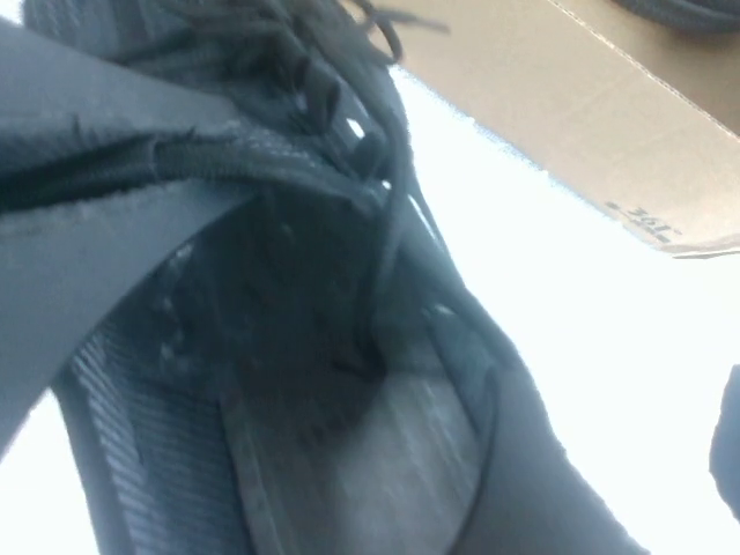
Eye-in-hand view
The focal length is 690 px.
(1) Less than 20 centimeters between the lens and the point at <688, 507>? True or false?
Solution: false
(2) Tell me the distance between the camera and the point at <667, 76>. [cm]
Solution: around 37.5 centimeters
(3) Which lies at the greater depth: the point at <701, 71> or the point at <709, 150>?
Solution: the point at <701, 71>
(4) Compute the norm of the vector from the point at <701, 71> to the point at <709, 150>. [cm]
Solution: around 14.1 centimeters
(5) Tell me the distance from the viewpoint to the point at <609, 442>. [cm]
Solution: around 36.6 centimeters
